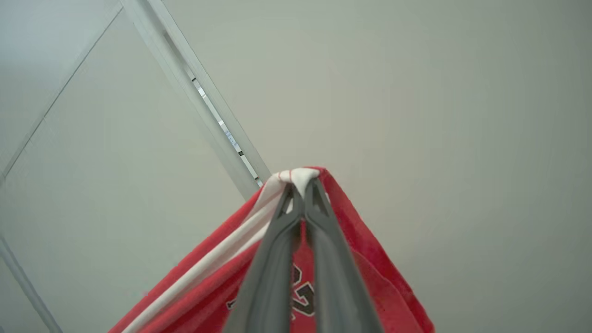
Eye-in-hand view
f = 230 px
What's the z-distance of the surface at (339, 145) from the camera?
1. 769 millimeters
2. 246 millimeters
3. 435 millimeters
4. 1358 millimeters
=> 3.
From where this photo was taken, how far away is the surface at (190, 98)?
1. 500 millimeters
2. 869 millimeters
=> 1.
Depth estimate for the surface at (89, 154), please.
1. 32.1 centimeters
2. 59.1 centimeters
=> 2.
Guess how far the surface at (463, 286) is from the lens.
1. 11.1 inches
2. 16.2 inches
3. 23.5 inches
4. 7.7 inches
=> 2.
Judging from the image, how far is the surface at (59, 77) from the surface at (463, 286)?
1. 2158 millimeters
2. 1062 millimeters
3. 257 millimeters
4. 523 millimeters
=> 2.
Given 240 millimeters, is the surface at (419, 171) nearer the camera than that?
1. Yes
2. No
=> 2.
